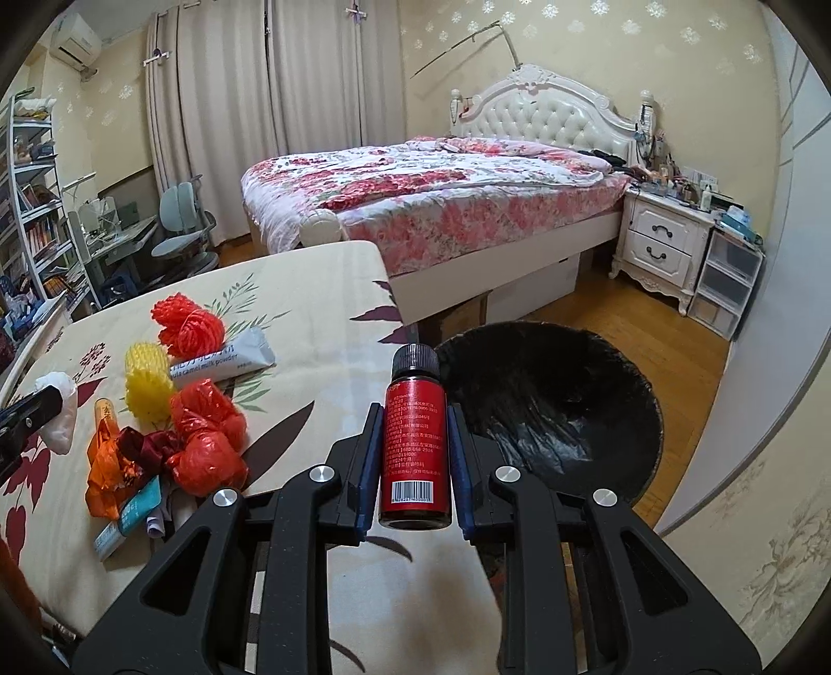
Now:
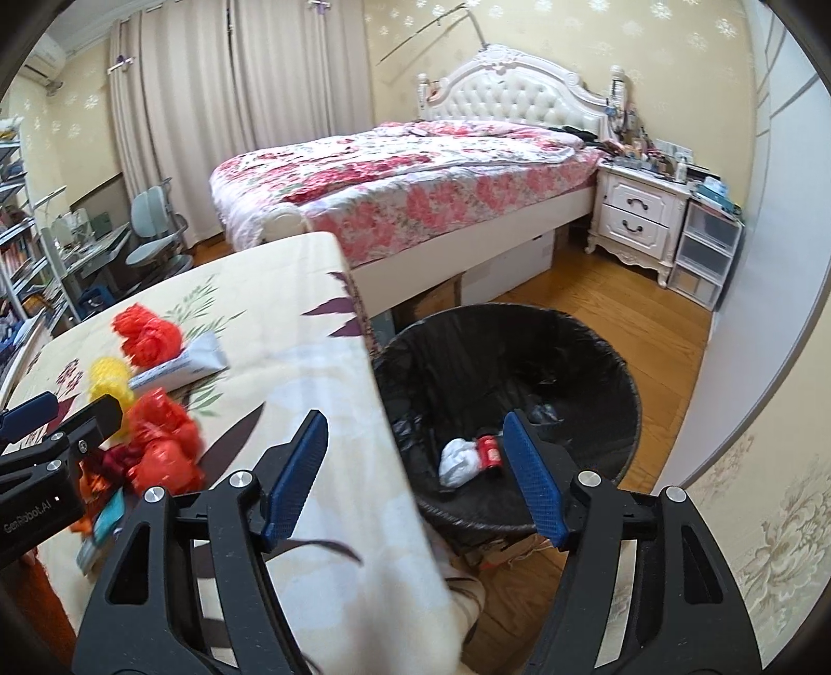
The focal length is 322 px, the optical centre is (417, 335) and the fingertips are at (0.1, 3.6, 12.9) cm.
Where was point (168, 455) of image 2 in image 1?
[215, 446]
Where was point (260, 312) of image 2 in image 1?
[306, 313]
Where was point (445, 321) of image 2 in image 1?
[481, 336]
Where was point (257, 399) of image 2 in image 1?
[306, 397]
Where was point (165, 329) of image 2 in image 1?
[209, 322]
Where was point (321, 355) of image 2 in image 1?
[371, 360]
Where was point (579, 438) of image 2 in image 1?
[601, 458]
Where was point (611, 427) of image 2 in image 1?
[633, 448]
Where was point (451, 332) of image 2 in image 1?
[486, 347]
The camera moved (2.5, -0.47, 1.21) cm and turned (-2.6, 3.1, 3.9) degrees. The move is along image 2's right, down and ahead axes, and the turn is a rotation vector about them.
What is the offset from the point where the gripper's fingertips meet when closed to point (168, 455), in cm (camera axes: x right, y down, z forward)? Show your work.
In image 1: (215, 446)
Lens distortion: too large to triangulate
Depth ~ 13.2 cm
Right of the camera ~ -14.2 cm
Down from the camera ~ 6.9 cm
Offset = (right, down, depth) - fingertips = (-14.2, 6.9, 13.2) - (0.1, 3.6, 12.9) = (-14.3, 3.3, 0.3) cm
Would closing now pinch that exact spot? no
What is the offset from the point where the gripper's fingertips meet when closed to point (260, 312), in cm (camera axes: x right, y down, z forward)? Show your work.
In image 1: (306, 313)
Lens distortion: too large to triangulate
Depth ~ 29.1 cm
Right of the camera ~ -15.5 cm
Down from the camera ~ -2.2 cm
Offset = (right, down, depth) - fingertips = (-15.5, -2.2, 29.1) - (0.1, 3.6, 12.9) = (-15.6, -5.8, 16.2) cm
Would closing now pinch that exact spot? no
